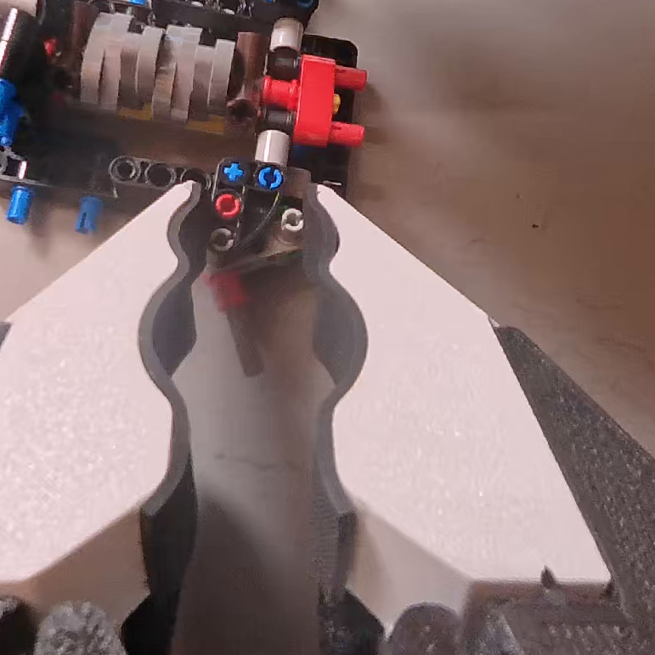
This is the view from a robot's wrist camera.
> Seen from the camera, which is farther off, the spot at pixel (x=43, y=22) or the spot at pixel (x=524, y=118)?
The spot at pixel (x=524, y=118)
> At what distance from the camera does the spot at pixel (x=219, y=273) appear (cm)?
~14.9cm
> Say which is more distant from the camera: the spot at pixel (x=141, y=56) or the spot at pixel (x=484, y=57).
The spot at pixel (x=484, y=57)
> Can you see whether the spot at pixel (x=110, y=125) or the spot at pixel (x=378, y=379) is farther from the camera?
The spot at pixel (x=110, y=125)
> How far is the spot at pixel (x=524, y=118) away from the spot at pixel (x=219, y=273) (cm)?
~10.4cm
